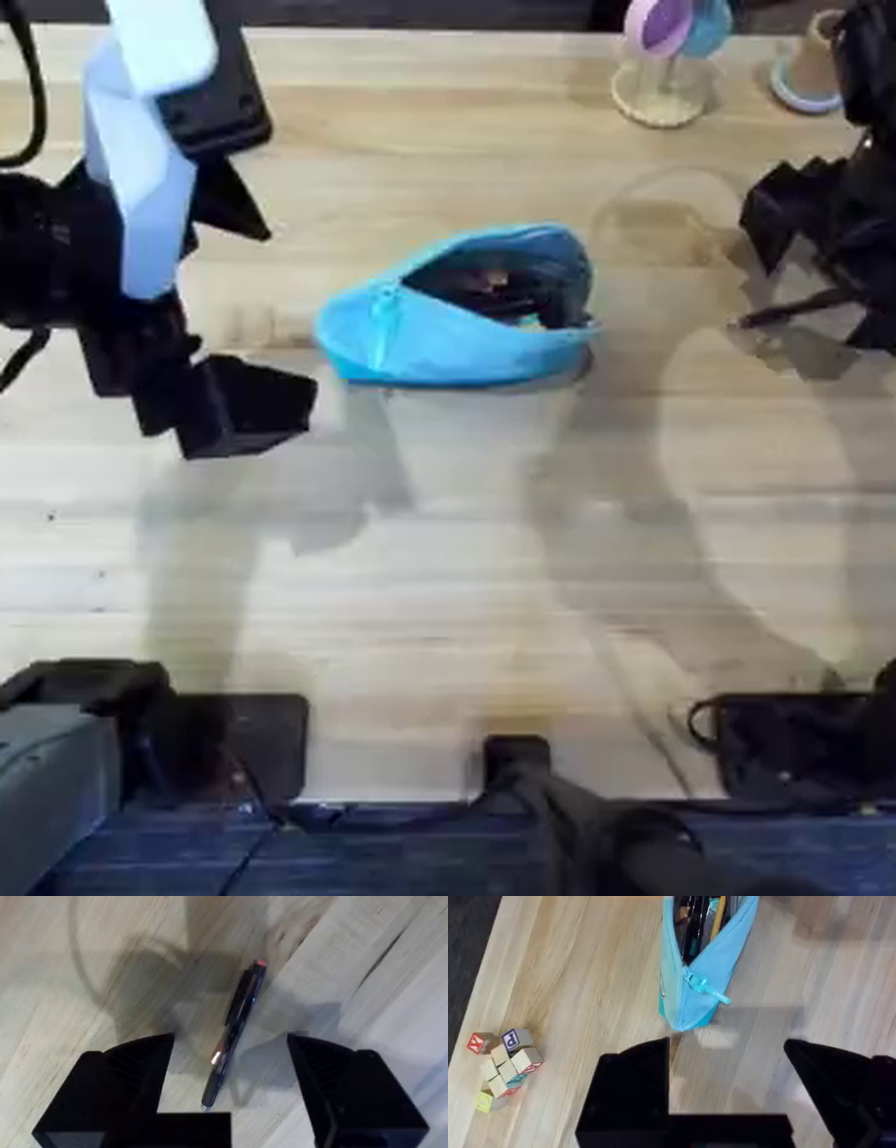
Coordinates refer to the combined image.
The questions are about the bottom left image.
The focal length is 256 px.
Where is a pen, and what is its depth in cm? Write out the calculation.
Location: (232, 1032)
Edges: (203, 1107), (258, 960)
Apparent size = √((258 - 203)² + (1107 - 960)²) = 157 px
Actual size ≈ 13.2 cm
Depth = focal length × actual size / apparent size = 256 × 13.2 / 157 = 21.5 cm
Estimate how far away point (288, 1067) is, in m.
0.222
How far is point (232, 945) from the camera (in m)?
0.187
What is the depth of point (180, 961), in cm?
18.9
